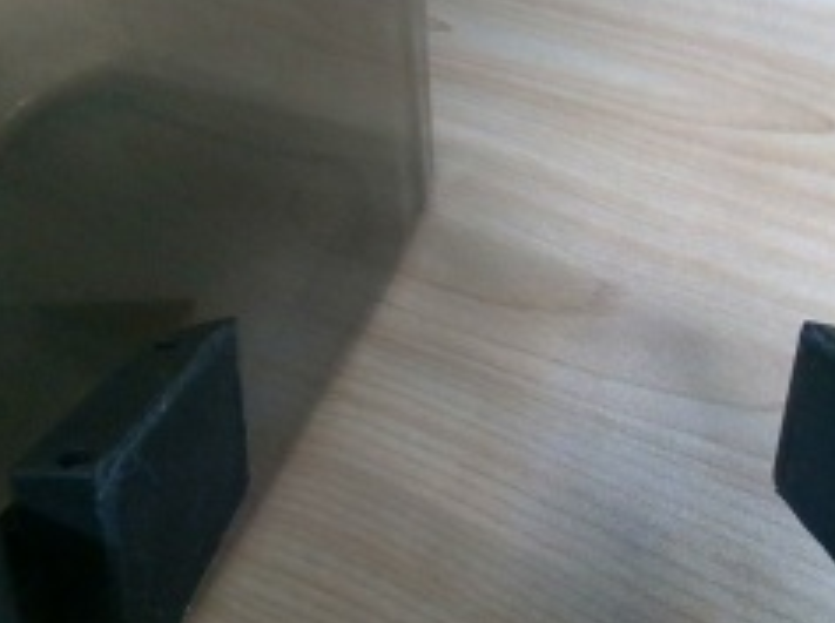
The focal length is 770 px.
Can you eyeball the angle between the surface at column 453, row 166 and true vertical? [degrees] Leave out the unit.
90
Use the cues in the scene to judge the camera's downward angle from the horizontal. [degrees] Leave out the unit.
57
